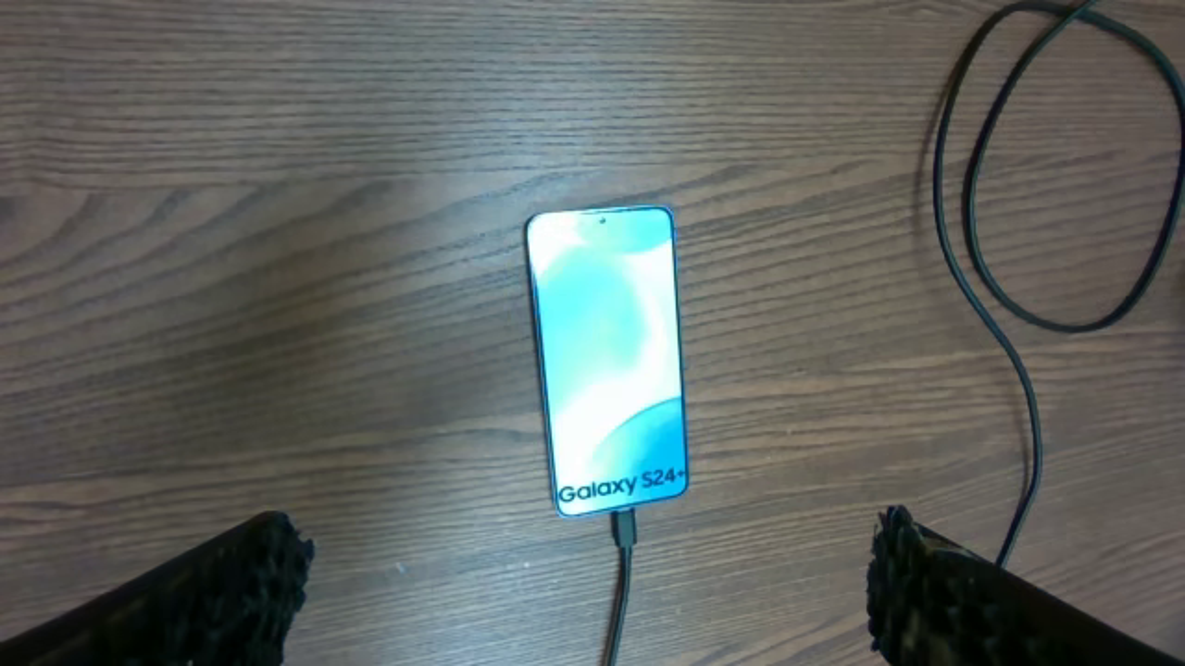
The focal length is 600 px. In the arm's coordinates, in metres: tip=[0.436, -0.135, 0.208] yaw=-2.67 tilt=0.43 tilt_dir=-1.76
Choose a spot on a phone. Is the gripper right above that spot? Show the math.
Phone: pixel (598, 250)
Going straight down, the gripper lands at: (476, 349)
Error right in the picture ≈ 0.060 m
Error up in the picture ≈ 0.049 m
Picture right, in the arm's axes = (cos(yaw), sin(yaw)) = (cos(-2.67), sin(-2.67)) = (-0.891, -0.454)
Picture up, in the arm's axes = (-sin(yaw), cos(yaw)) = (0.454, -0.891)
Move = error right × picture right + error up × picture up = 0.060 × (-0.891, -0.454) + 0.049 × (0.454, -0.891) = (-0.031, -0.071) m
Target = tip + move = (0.436, -0.135) + (-0.031, -0.071) = (0.405, -0.206) m
Length of the move = √((-0.031)² + (-0.071)²) = 0.077 m
Lined up (within 0.02 m)? 0.077 ≥ 0.02, so no
